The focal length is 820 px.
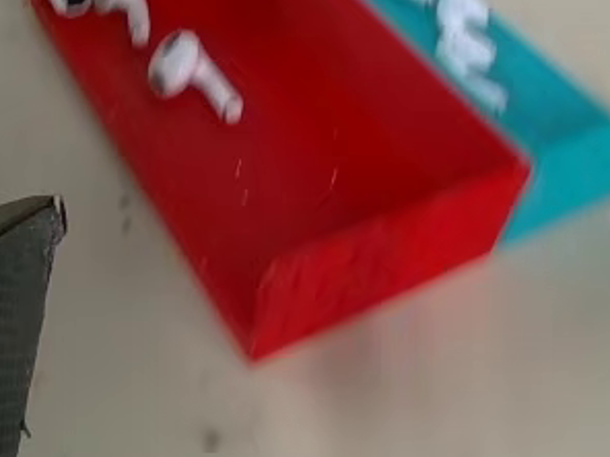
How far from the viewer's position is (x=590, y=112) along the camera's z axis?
27.5cm

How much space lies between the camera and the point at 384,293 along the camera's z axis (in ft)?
0.686

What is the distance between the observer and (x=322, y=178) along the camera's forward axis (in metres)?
0.234

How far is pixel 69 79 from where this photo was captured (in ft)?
0.860

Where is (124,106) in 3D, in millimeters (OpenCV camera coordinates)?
(-55, -37, 244)

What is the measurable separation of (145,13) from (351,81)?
73 mm

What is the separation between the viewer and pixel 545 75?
287 mm

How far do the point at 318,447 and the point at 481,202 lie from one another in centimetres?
7.0

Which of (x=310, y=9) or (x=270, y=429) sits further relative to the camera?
(x=310, y=9)

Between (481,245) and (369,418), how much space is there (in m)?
0.057

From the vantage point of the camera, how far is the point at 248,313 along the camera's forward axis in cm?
20.3

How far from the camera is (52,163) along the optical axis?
239 mm

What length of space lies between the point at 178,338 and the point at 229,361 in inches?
0.57

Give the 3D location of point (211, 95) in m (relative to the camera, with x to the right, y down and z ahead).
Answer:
(-0.029, -0.041, 0.247)

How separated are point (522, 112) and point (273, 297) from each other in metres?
0.134

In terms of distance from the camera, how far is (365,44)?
9.44 inches

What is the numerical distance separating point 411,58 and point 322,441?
0.340ft

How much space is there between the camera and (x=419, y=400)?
20.2 cm

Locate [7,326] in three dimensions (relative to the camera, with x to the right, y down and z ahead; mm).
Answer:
(-31, 10, 85)

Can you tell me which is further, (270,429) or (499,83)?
(499,83)
